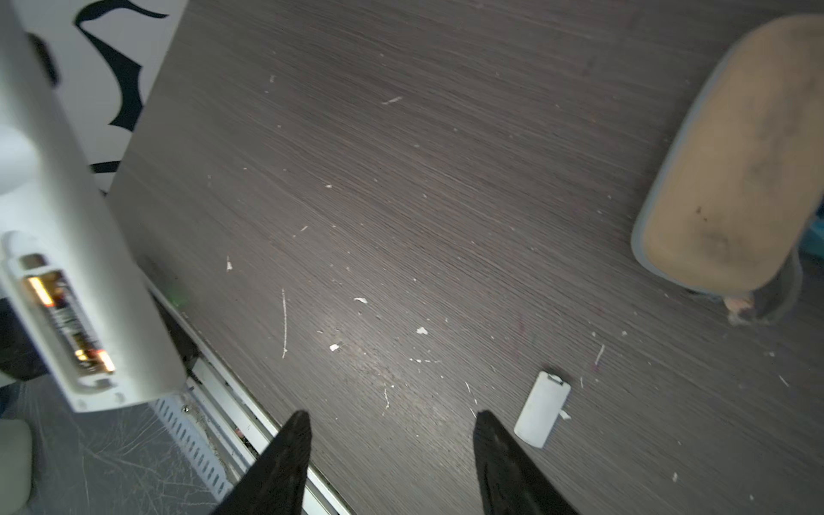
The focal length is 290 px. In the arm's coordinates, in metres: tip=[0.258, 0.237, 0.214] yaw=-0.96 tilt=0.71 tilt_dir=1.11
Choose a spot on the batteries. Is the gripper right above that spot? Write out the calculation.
Batteries: at (66, 320)
Going straight down, the gripper lands at: (470, 344)
Gap right in the image ≈ -0.155 m
Gap up in the image ≈ 0.030 m
Image right, in the arm's axes = (cos(yaw), sin(yaw)) = (cos(-0.96), sin(-0.96)) = (0.574, -0.819)
Image up, in the arm's axes = (-sin(yaw), cos(yaw)) = (0.819, 0.574)
Move = gap right × image right + gap up × image up = -0.155 × (0.574, -0.819) + 0.030 × (0.819, 0.574) = (-0.064, 0.144) m
Goal = tip + move = (0.258, 0.237) + (-0.064, 0.144) = (0.194, 0.381) m
Distance to move = √((-0.064)² + 0.144²) = 0.158 m
Lined up (within 0.02 m)? 0.158 ≥ 0.02, so no
